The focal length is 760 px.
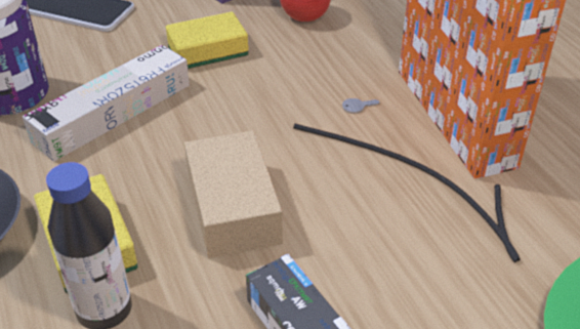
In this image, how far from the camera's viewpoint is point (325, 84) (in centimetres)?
89.5

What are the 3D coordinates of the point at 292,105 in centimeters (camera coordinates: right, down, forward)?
(0.3, -6.8, 86.6)

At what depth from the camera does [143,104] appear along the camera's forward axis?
2.797 ft

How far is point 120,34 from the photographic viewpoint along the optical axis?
3.202 feet

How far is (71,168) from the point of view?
0.558 metres

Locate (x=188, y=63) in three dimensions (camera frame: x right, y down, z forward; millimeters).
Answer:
(-122, -122, 912)

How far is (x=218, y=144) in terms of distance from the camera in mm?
748

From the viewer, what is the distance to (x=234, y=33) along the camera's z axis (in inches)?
36.16

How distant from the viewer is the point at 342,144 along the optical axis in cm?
81.6

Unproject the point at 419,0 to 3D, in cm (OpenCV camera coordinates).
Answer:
(13.9, -17.6, 81.4)

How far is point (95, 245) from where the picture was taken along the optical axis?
57.4 cm

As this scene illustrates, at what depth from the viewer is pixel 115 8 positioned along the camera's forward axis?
39.63 inches

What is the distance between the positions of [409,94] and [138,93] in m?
0.308
